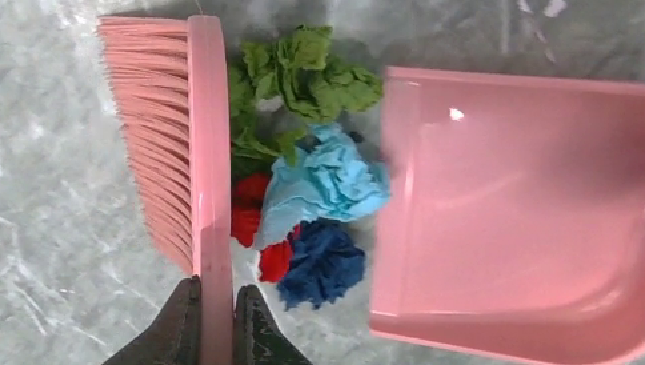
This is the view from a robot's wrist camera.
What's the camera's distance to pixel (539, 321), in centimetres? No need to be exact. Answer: 30cm.
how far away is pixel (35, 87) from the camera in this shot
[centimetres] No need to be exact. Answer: 23cm.
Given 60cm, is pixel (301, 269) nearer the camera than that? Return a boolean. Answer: True
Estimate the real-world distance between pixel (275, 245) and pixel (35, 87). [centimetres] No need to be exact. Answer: 12cm.
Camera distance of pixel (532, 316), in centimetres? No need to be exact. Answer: 30cm.
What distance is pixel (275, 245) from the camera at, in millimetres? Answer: 243mm.
